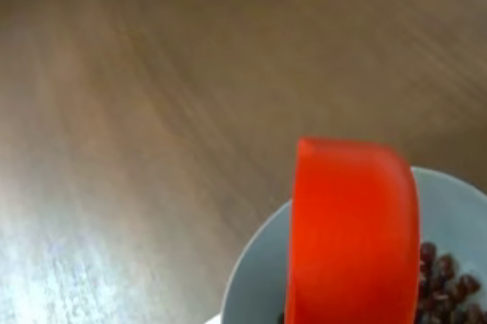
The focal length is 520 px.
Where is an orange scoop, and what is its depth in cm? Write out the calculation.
Location: (353, 241)
Endpoints: (289, 259), (416, 268)
Span in pixels = sqrt((416 - 289)**2 + (268 - 259)**2) = 127 px
Actual span ~ 2.5 cm
Depth = focal length * actual span / span in pixels = 520 * 2.5 / 127 = 10.2 cm
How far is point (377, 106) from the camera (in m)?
0.355
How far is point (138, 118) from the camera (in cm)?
45.6
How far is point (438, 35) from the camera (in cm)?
36.8
